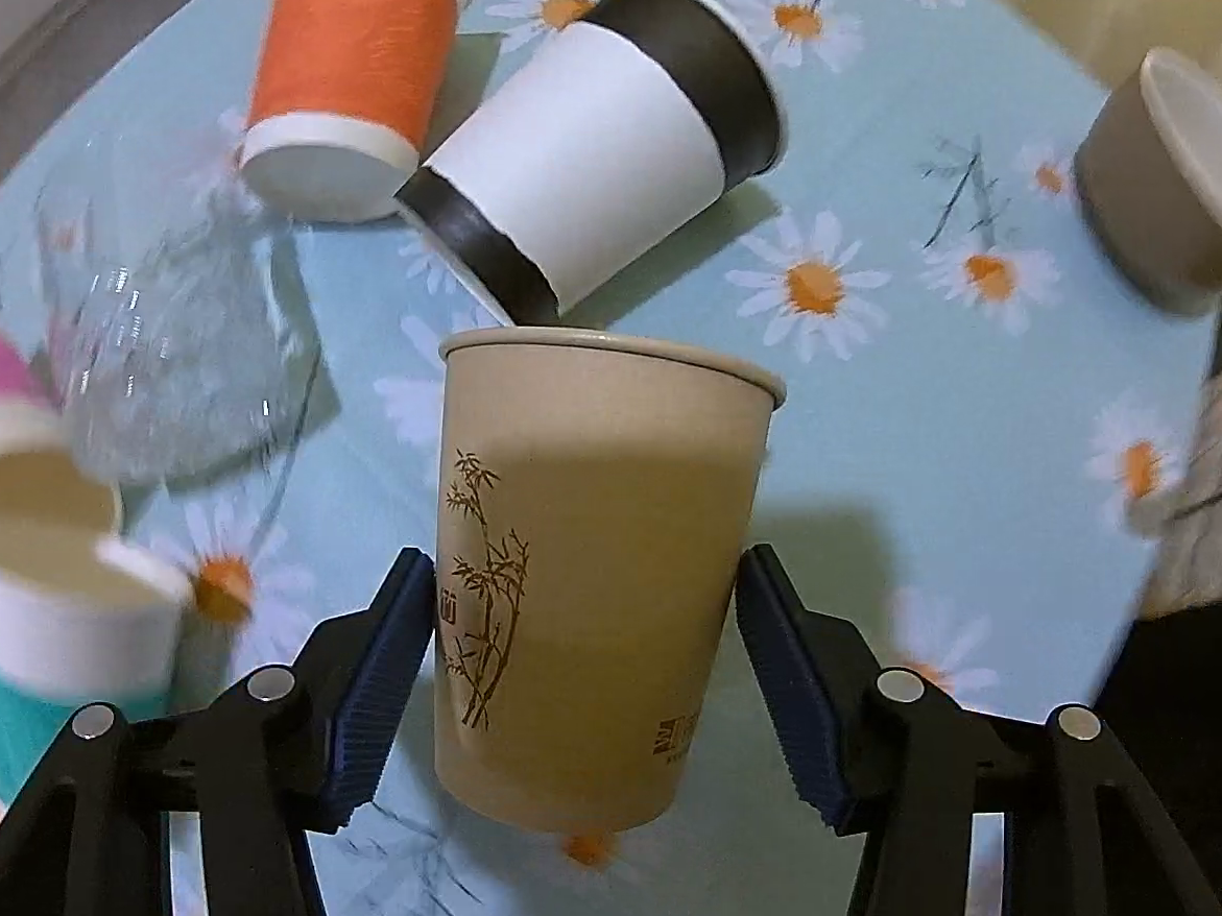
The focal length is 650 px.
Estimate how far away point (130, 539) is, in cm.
16.8
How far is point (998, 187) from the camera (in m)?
0.213
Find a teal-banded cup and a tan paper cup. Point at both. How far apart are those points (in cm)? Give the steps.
Teal-banded cup: pixel (68, 617), depth: about 10.4 cm
Tan paper cup: pixel (601, 461), depth: about 9.7 cm
Gap in the image plane: about 12.6 cm
Depth gap = 10.4 - 9.7 = 0.7 cm
Distance = sqrt(gap in the image plane^2 + depth gap^2) = sqrt(12.6^2 + 0.7^2) = 12.6 cm
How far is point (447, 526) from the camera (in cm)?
10.9
